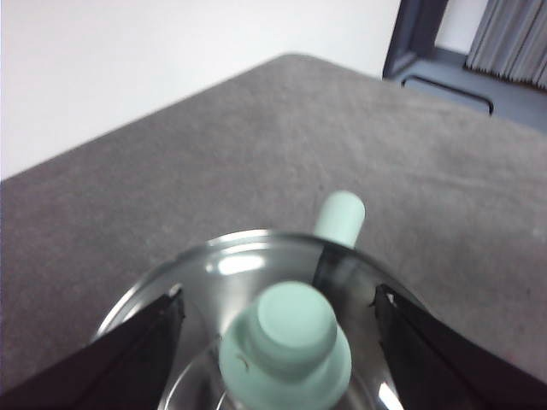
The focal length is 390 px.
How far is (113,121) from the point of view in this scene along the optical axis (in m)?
0.536

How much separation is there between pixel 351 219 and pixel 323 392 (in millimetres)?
144

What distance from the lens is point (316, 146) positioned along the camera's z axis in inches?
22.06

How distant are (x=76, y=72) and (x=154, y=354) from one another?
46.2 centimetres

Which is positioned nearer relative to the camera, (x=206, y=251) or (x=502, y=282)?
(x=206, y=251)

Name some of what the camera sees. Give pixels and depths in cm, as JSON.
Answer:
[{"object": "knob", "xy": [286, 342], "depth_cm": 13.0}]

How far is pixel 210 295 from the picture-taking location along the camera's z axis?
0.642 feet

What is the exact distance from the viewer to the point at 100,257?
37.3 cm

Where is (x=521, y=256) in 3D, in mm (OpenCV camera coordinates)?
(266, 57, 429)

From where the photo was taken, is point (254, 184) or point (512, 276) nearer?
point (512, 276)

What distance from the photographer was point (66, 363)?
0.080 meters

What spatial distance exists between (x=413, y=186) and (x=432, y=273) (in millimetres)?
145

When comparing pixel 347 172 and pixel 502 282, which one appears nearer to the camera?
pixel 502 282

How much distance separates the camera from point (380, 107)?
0.670 meters

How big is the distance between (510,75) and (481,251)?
3000 millimetres

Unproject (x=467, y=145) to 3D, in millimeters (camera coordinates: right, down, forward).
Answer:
(287, -92, 598)

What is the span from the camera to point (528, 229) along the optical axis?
18.27 inches

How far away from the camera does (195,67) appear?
2.032 feet
